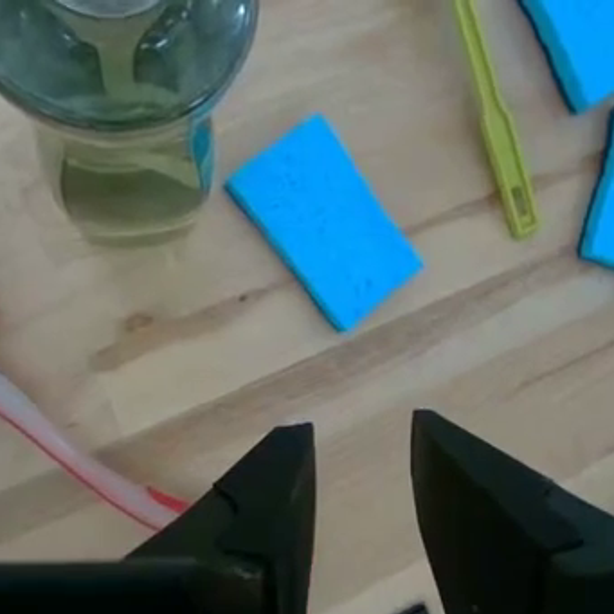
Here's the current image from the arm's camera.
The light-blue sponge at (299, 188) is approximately 61mm in width.
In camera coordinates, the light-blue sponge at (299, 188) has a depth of 306mm.
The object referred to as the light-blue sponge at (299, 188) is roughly 100mm long.
